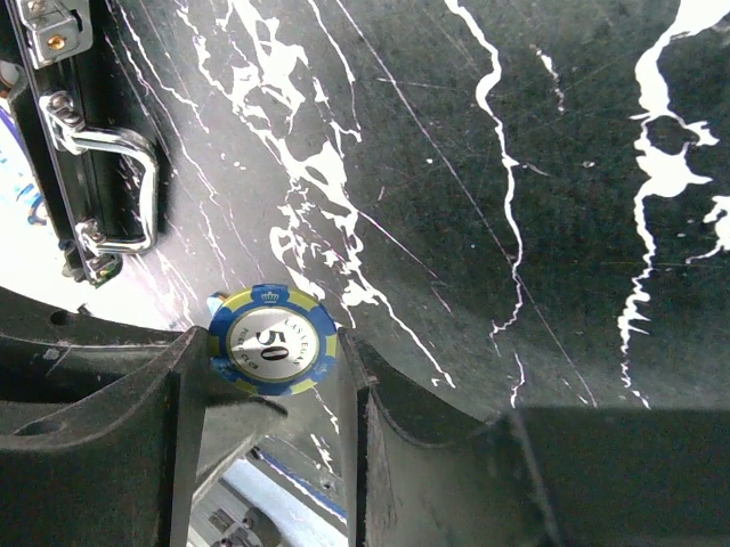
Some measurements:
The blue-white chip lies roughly 0.4 centimetres from the fingertips.
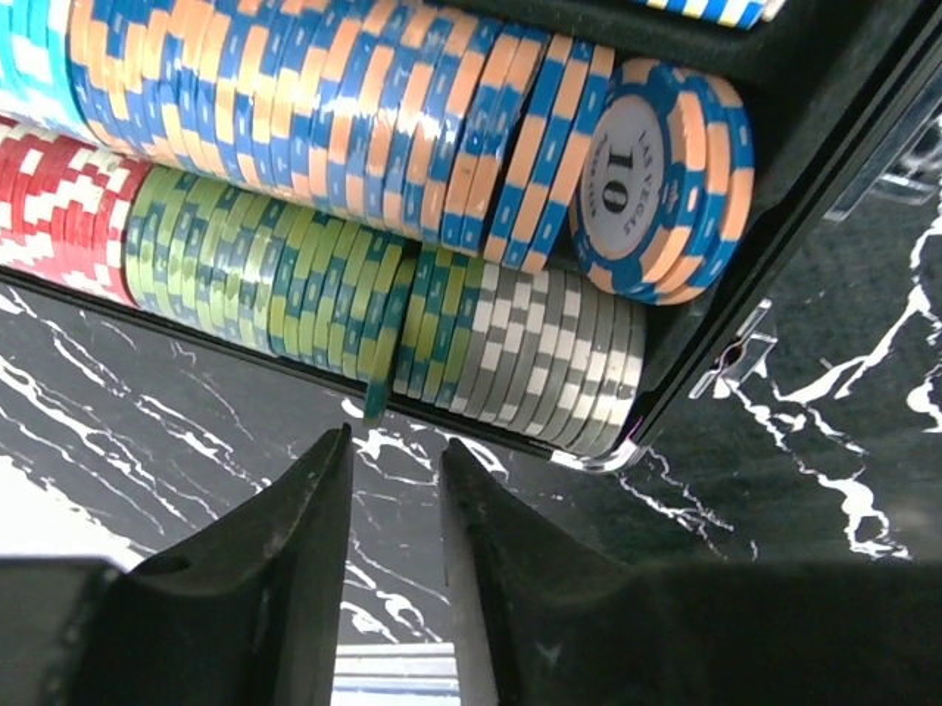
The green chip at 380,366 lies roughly 2.6 centimetres from the fingertips.
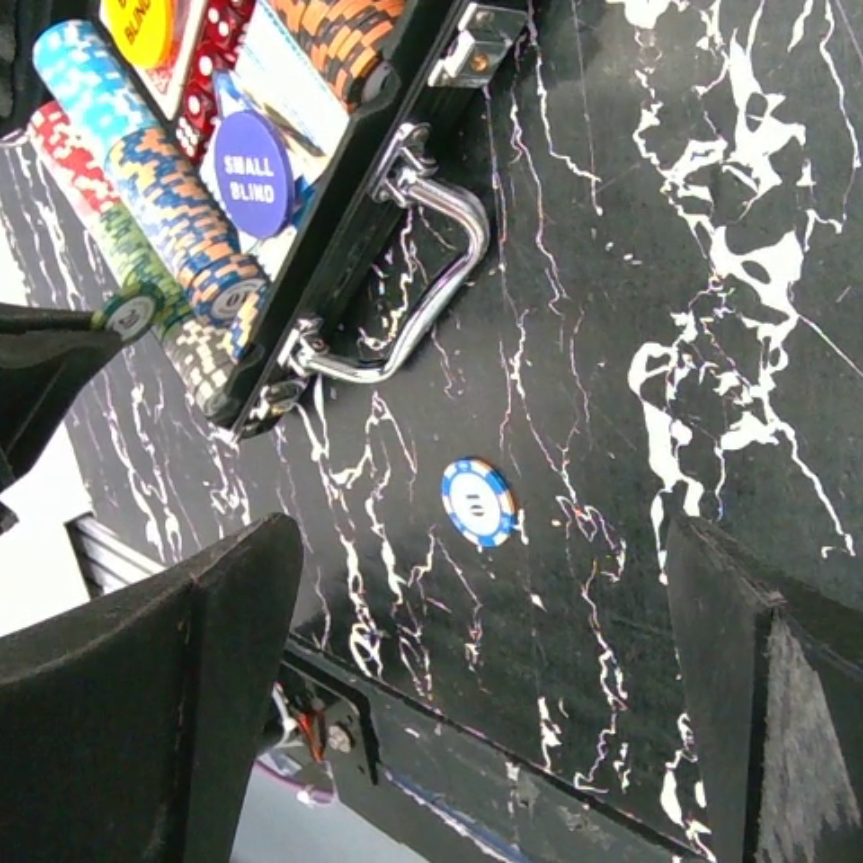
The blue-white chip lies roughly 18.2 centimetres from the fingertips.
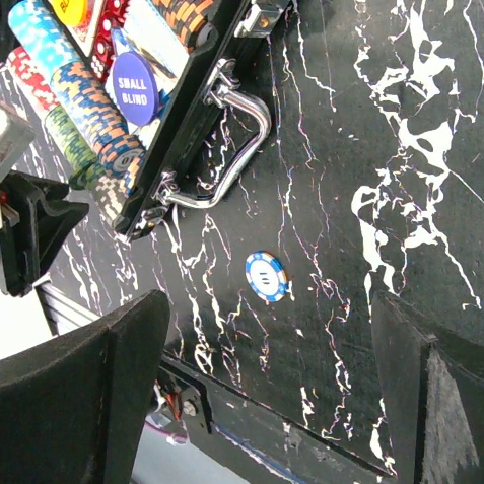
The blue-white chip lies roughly 17.9 centimetres from the fingertips.
